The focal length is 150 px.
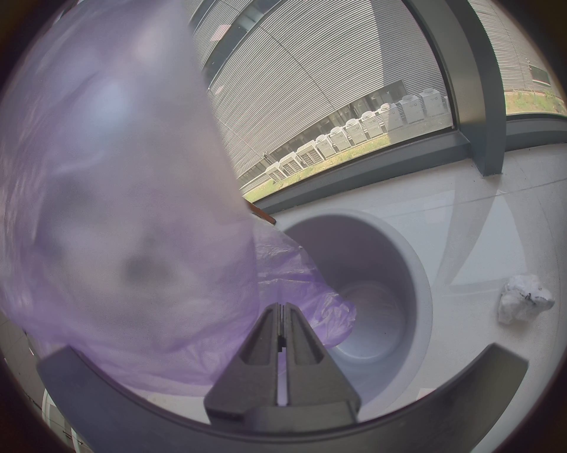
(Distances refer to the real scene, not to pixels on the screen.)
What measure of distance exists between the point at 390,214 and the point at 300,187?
36.0 centimetres

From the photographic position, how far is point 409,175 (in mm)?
341

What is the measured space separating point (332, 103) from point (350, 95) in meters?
0.055

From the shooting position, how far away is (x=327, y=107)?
0.361 meters

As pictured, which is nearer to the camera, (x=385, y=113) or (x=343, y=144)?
(x=385, y=113)

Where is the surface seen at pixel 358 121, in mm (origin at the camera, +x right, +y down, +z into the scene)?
(227, -311, 369)

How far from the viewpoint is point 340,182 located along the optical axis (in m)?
0.468

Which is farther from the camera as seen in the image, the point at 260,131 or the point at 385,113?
the point at 260,131

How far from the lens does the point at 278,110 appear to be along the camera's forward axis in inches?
16.20

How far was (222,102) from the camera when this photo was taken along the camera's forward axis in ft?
1.398

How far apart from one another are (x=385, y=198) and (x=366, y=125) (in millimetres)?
226

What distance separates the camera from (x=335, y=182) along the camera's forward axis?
47.6cm

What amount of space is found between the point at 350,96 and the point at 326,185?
0.936ft

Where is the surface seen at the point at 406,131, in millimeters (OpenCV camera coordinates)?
(362, -279, 323)

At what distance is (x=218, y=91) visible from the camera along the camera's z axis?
38.9 centimetres

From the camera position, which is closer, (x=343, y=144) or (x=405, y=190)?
(x=405, y=190)

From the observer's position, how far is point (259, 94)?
377 mm

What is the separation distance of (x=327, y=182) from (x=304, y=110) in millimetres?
245

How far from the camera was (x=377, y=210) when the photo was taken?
371 mm

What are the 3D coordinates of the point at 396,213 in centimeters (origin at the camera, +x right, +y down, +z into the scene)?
(28.6, -3.4, 32.8)

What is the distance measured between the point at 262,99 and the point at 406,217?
52.7 cm
